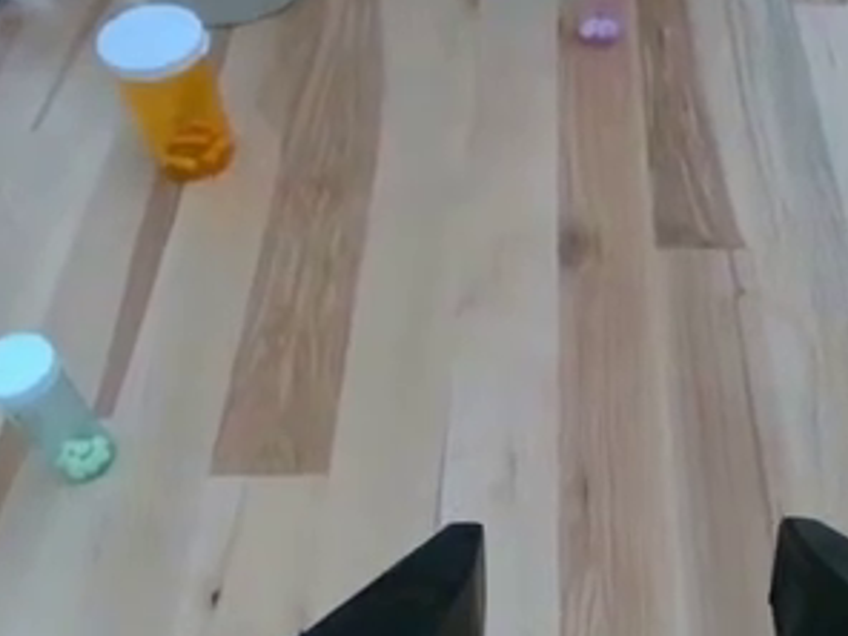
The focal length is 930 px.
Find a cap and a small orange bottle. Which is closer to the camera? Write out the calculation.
Cap: at (12, 368), depth ≈ 30.5 cm
Small orange bottle: at (153, 38), depth ≈ 39.6 cm
Depths: 30.5 < 39.6
Answer: cap
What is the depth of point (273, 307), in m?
0.398
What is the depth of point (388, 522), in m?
0.341
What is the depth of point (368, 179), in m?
0.441
